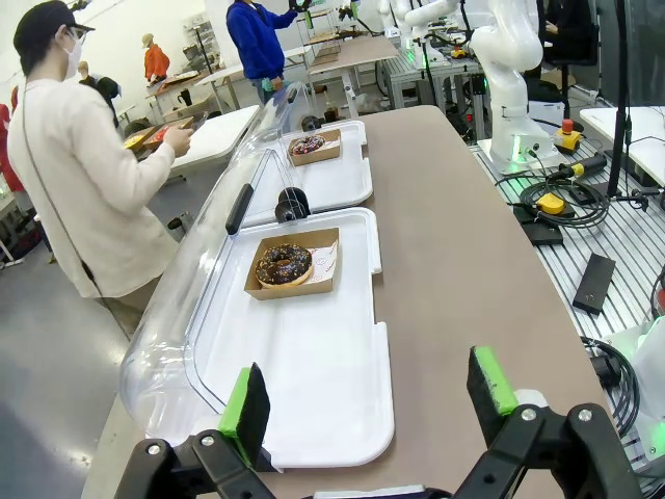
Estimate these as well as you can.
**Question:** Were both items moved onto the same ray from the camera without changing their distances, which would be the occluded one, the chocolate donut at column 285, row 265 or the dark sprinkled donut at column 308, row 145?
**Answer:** the dark sprinkled donut

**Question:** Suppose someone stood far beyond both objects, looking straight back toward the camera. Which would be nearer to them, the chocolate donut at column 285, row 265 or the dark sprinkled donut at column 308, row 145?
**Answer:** the dark sprinkled donut

